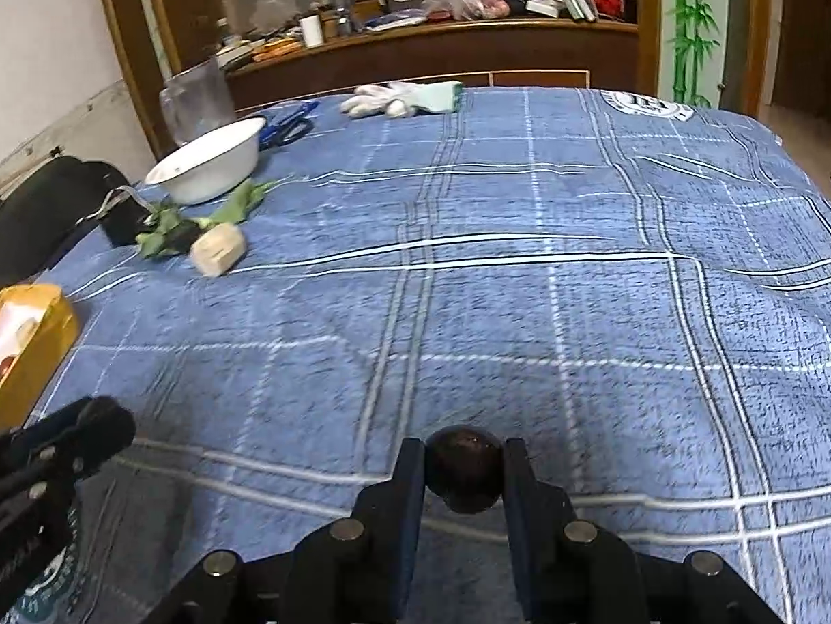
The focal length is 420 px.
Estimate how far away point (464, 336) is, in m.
0.21
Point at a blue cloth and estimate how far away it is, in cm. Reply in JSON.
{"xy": [621, 282], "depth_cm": 22.0}
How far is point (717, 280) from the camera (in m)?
0.20
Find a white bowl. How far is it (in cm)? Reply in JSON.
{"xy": [209, 165], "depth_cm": 33.3}
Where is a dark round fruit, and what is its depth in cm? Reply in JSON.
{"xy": [462, 455], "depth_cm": 11.4}
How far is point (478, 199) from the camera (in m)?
0.29
